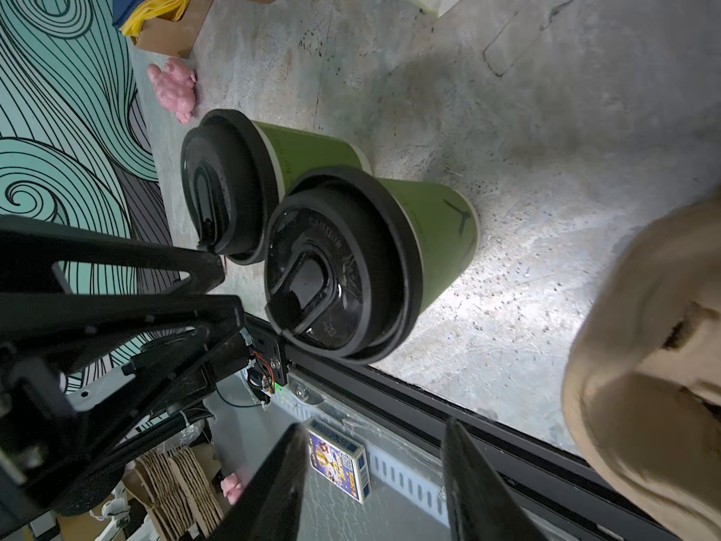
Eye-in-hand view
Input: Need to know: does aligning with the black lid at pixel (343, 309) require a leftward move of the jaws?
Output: Yes
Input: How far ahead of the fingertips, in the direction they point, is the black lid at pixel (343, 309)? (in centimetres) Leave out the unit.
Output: 4.4
